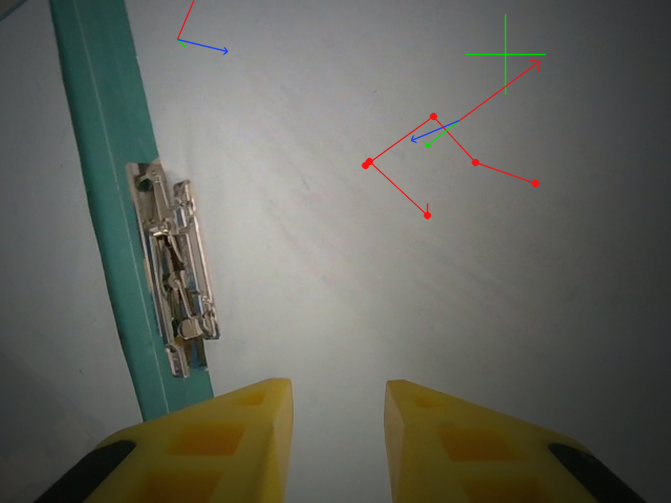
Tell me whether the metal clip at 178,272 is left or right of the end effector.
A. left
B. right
A

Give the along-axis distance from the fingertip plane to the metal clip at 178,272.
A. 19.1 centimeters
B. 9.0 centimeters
B

